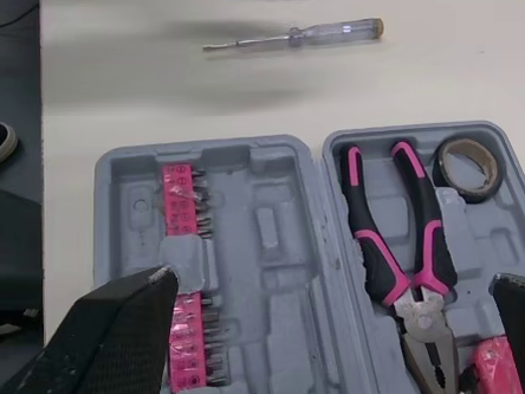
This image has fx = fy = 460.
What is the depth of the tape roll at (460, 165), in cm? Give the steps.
Physical span ≈ 4.4 cm
Opposite edges: (436, 153), (499, 186)
Span in the image = √((499 - 436)² + (186 - 153)²) = 71 px
Distance = focal length × physical span / span in the image = 460 × 4.4 / 71 = 28.5 cm
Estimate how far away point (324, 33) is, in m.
0.333
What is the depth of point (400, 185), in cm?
28.2
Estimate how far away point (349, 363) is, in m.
0.230
